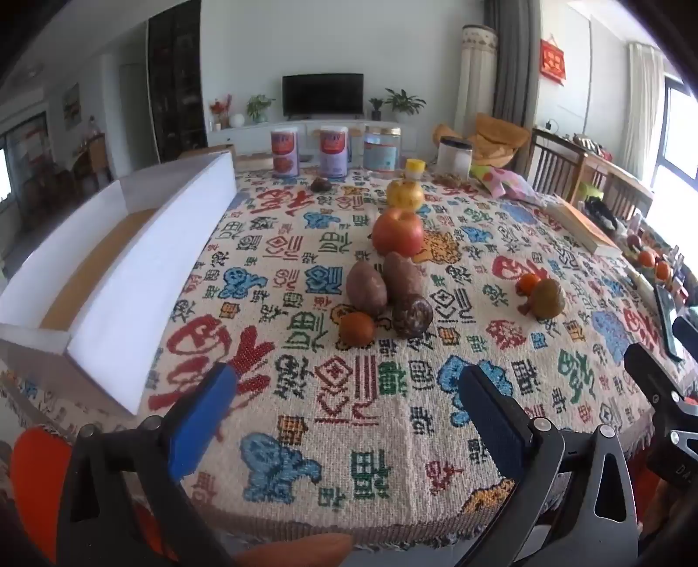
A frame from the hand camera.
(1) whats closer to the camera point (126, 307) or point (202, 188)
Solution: Point (126, 307)
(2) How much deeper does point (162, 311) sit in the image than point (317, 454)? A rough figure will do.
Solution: Roughly 76 mm
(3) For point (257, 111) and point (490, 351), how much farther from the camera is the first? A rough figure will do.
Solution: Roughly 2151 mm
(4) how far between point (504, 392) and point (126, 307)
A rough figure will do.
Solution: Roughly 345 mm
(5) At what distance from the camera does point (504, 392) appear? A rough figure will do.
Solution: Roughly 198 mm
